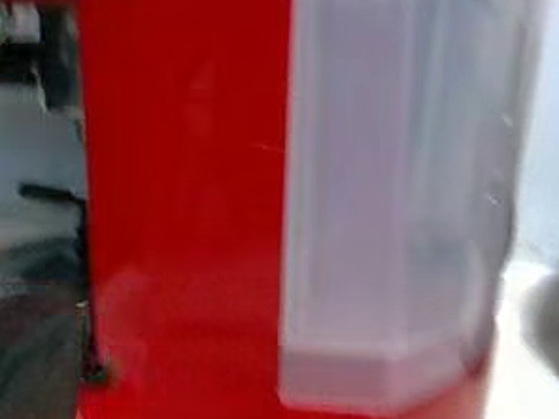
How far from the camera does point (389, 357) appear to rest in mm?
232

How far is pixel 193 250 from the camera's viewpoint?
0.228m

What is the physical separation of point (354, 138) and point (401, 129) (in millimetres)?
14

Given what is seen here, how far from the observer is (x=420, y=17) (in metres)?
0.209

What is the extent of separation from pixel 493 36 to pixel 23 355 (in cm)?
18.7

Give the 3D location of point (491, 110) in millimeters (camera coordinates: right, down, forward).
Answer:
(65, -30, 237)

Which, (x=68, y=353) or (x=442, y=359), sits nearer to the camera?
(x=68, y=353)

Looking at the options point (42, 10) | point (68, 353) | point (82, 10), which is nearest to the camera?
point (68, 353)

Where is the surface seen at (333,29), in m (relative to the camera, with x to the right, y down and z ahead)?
(0.014, -0.048, 0.206)

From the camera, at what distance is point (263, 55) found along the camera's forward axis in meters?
0.210

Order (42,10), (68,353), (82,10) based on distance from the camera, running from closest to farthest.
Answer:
(68,353) → (82,10) → (42,10)

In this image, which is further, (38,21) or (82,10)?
(38,21)

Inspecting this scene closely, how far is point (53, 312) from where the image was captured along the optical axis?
87 millimetres

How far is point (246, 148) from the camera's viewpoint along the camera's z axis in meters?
0.217

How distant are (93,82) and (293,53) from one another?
0.060 meters

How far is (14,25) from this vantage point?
0.285m

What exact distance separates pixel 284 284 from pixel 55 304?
14.0 cm

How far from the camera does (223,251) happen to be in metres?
0.226

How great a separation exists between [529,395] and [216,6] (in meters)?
0.245

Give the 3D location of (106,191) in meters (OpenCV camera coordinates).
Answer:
(-0.052, -0.005, 0.232)

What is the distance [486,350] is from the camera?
0.952 feet

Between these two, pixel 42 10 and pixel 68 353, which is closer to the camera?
pixel 68 353

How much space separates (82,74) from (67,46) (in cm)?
7.1
